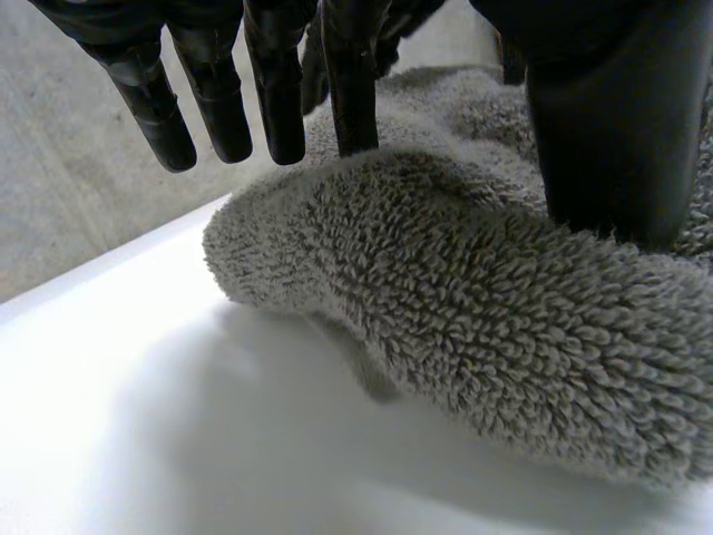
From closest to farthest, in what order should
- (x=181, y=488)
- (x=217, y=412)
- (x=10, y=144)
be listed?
(x=181, y=488) → (x=217, y=412) → (x=10, y=144)

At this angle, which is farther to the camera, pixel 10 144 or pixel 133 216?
pixel 133 216

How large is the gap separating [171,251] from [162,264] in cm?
3.5

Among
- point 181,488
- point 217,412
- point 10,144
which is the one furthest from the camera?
point 10,144

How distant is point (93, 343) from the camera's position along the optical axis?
35.5 cm

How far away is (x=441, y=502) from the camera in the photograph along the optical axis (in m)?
0.190

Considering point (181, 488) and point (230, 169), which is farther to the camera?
point (230, 169)

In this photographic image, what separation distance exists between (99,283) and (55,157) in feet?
0.622

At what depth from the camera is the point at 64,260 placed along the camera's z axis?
21.32 inches

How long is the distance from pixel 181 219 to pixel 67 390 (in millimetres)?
365

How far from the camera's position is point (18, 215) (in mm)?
508

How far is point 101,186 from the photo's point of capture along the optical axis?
0.569 meters

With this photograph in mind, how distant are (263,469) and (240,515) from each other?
2.4cm

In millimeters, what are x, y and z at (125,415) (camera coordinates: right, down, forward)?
(-144, 90, 270)

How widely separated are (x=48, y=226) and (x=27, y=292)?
0.277 ft

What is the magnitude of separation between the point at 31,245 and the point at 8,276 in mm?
43

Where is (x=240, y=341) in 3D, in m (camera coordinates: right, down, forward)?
(-0.087, 0.052, 0.323)

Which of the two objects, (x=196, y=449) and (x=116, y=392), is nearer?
(x=196, y=449)

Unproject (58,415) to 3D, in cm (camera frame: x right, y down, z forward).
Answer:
(-19.3, 9.3, 27.9)

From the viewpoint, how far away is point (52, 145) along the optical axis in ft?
1.735

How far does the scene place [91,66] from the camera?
55.6 centimetres

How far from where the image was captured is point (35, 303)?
18.03 inches

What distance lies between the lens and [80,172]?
55.2cm
